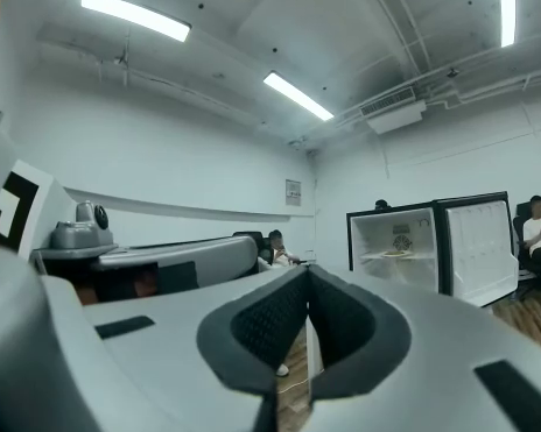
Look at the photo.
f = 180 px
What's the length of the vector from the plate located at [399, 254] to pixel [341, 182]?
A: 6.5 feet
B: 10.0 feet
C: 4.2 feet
B
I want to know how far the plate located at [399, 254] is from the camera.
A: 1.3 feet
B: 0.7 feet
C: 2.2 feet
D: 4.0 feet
C
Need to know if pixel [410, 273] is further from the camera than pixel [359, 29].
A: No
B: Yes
A
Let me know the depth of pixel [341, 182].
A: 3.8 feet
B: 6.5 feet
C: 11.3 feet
C
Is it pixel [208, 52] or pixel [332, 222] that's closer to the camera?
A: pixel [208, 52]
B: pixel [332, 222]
A
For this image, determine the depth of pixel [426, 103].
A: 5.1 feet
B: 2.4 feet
A
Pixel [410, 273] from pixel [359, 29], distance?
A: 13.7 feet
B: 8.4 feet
B
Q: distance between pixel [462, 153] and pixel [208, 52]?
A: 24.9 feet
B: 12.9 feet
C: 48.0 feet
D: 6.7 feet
B
